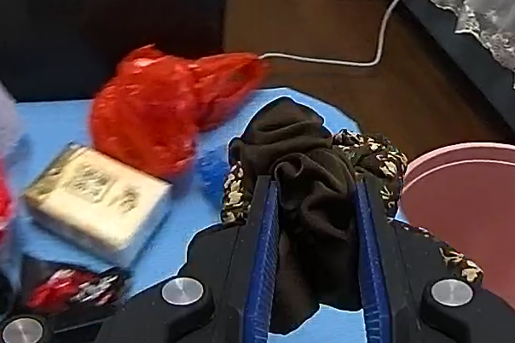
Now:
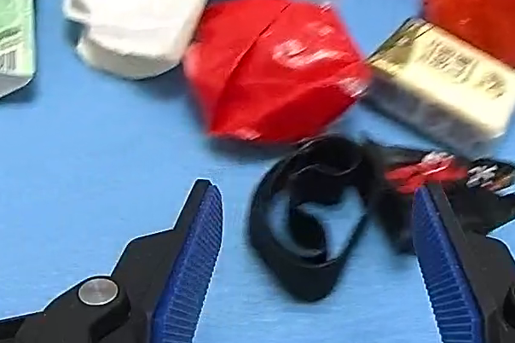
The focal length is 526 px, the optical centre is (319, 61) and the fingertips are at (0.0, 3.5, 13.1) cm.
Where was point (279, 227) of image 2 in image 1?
out of view
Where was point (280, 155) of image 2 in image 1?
out of view
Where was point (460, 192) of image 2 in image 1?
[73, 304]
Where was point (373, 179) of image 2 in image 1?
[10, 298]
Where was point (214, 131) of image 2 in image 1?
out of view
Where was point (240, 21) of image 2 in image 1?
out of view
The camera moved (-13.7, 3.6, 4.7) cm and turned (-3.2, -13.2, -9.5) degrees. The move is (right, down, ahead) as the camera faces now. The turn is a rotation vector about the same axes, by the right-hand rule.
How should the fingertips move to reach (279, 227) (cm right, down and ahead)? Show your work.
Same point in image 1: out of view, so can't triangulate
Estimated depth ≈ 17.5 cm
Right of the camera ≈ -1.4 cm
Down from the camera ≈ 5.7 cm
Offset = (right, down, depth) - fingertips = (-1.4, 5.7, 17.5) - (0.0, 3.5, 13.1) = (-1.4, 2.2, 4.4) cm
Between the fingers? no
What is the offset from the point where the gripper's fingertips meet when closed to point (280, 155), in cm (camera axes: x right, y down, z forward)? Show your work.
Same point in image 1: out of view, so can't triangulate
Estimated depth ≈ 22.7 cm
Right of the camera = (x - centre x) × depth / focal length = (280 - 319) × 22.7 / 526 = -1.7 cm
Down from the camera = (y - centre y) × depth / focal length = (155 - 61) × 22.7 / 526 = 4.1 cm
Offset = (right, down, depth) - fingertips = (-1.7, 4.1, 22.7) - (0.0, 3.5, 13.1) = (-1.7, 0.6, 9.6) cm
Between the fingers? no
